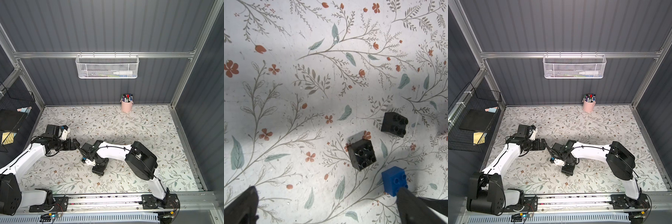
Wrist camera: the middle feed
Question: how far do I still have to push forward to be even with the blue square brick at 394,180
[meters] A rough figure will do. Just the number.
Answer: 0.08

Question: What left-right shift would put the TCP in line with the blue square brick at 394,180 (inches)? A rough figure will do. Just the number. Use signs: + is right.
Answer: +4

